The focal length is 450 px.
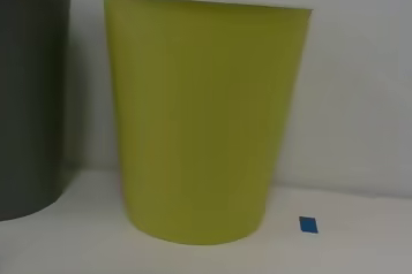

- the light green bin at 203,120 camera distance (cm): 39.5
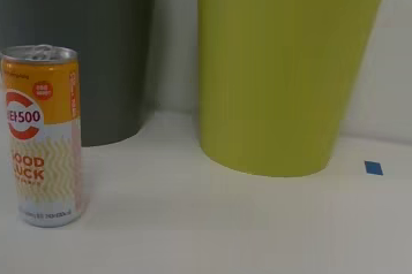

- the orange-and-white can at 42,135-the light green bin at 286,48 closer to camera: orange-and-white can
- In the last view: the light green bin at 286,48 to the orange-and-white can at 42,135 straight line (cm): 23.2
